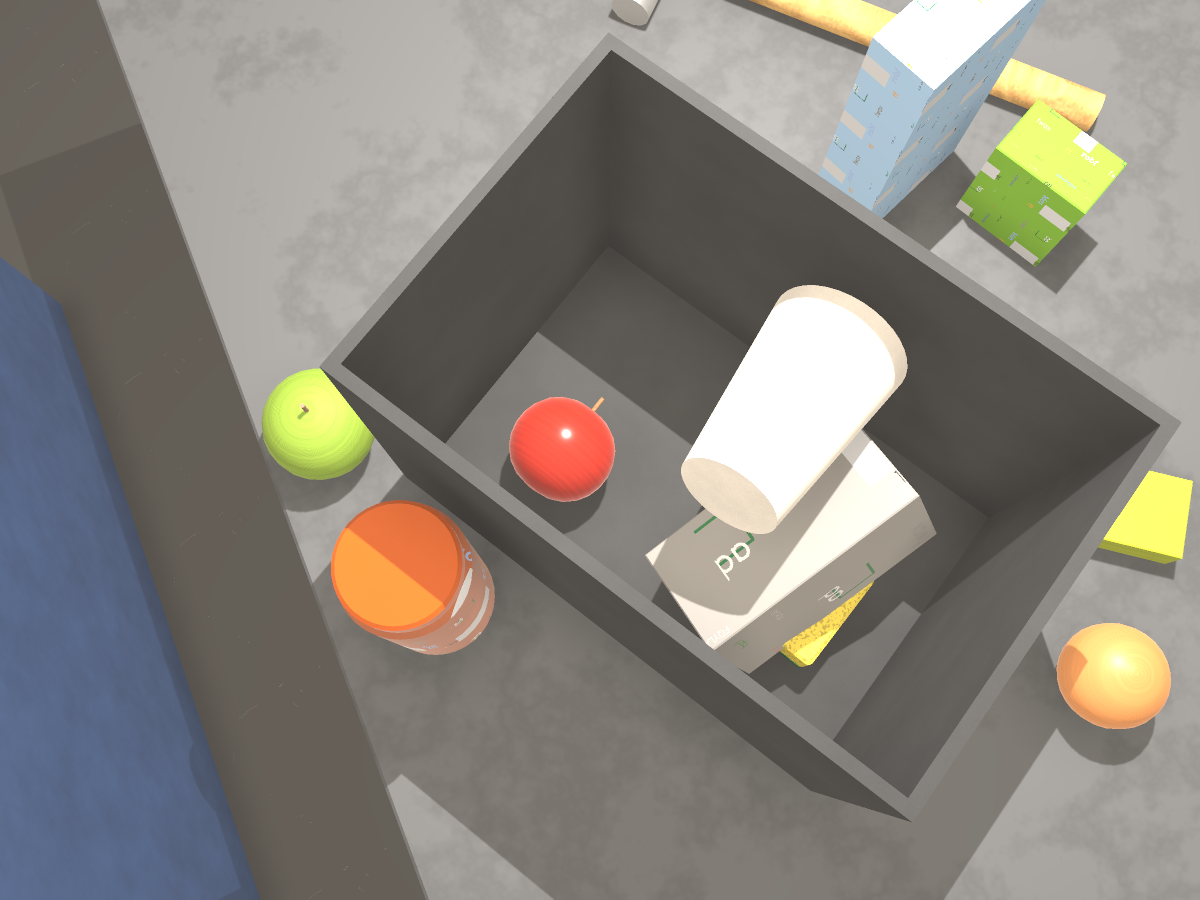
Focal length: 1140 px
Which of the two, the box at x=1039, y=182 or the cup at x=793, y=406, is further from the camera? box
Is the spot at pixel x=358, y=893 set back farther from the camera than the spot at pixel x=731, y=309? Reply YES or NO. YES.
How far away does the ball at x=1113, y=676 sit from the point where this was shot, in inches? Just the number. 24.1
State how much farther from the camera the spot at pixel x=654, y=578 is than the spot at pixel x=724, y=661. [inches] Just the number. 8.9
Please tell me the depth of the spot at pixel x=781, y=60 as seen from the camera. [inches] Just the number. 30.0
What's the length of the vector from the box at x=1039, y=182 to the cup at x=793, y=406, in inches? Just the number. 9.9
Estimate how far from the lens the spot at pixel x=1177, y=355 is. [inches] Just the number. 28.1
